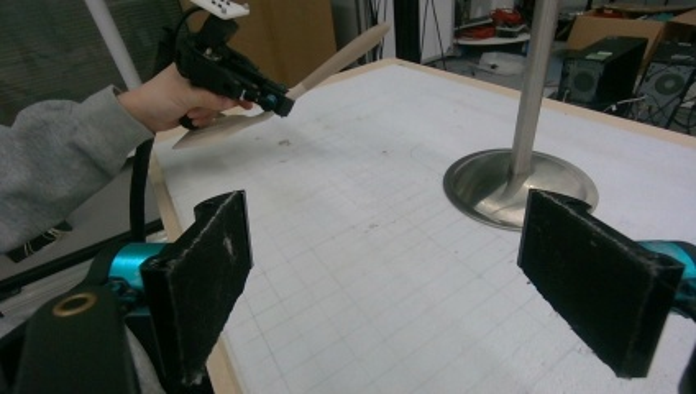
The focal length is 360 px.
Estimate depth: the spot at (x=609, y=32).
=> About 223.7 cm
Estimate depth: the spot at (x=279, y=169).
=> About 46.7 cm
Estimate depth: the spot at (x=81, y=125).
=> About 38.3 cm
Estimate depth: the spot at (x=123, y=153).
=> About 41.5 cm
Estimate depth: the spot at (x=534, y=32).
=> About 28.9 cm
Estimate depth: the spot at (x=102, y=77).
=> About 234.9 cm
